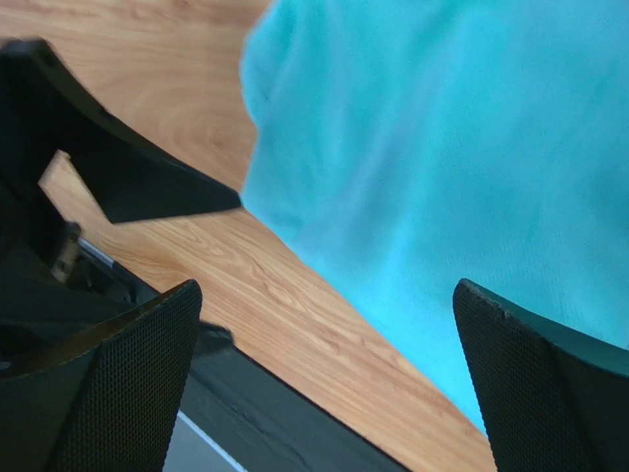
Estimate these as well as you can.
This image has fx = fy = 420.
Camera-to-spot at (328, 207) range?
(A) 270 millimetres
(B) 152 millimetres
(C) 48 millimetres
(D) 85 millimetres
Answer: A
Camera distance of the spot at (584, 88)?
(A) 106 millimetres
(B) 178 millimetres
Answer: B
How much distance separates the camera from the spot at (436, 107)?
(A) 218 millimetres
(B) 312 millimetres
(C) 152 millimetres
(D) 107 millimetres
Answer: A
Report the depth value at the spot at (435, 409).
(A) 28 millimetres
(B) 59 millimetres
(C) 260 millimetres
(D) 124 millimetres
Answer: C
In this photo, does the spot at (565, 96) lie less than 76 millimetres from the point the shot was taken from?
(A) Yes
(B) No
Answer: B
